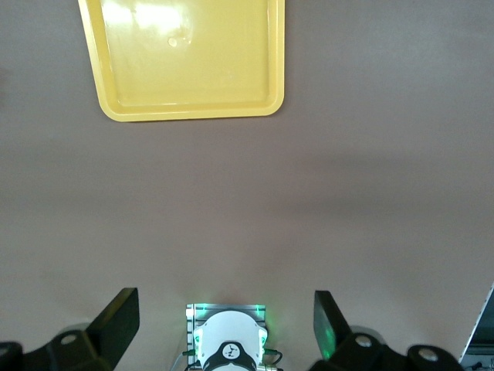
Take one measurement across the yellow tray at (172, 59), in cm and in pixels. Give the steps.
True size ≈ 33.3 cm
Edges: (91, 60), (283, 60)
Size in pixels = 283 − 91 = 192 px
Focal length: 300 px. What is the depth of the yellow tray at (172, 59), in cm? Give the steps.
Depth = focal length × true size / size in pixels = 300 × 33.3 / 192 = 52.0 cm
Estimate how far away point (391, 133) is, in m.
0.604
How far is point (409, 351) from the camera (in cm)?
10.0
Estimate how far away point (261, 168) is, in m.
0.618
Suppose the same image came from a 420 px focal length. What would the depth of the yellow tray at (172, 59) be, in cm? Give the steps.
Depth = focal length × true size / size in pixels = 420 × 33.3 / 192 = 72.8 cm
